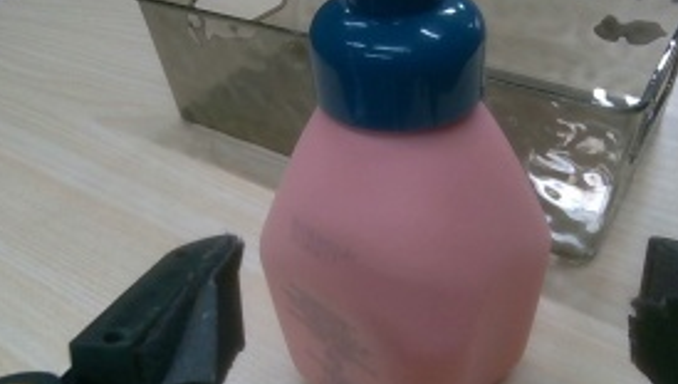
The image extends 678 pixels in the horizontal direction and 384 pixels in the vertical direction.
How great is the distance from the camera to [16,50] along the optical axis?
460mm

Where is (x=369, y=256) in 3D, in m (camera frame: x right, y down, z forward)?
(0.007, 0.014, 0.118)

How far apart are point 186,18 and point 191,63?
0.028 metres

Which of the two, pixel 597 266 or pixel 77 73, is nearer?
pixel 597 266

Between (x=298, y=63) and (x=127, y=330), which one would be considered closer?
(x=127, y=330)

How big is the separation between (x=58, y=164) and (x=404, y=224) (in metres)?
0.274

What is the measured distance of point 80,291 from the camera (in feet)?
0.804

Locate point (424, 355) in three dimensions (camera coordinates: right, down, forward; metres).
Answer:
(0.020, 0.039, 0.124)

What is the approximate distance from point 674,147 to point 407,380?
0.231 metres

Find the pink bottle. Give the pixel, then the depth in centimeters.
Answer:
(409,266), 11.7 centimeters

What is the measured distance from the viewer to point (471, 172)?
11.6 centimetres

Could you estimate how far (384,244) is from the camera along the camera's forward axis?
0.116m

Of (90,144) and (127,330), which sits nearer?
(127,330)

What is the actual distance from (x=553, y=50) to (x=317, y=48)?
0.867ft

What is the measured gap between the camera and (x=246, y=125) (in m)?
0.310

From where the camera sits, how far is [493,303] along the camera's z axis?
133 millimetres

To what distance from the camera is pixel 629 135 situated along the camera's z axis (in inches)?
7.04

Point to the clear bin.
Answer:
(656, 92)

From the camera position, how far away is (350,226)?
119 millimetres
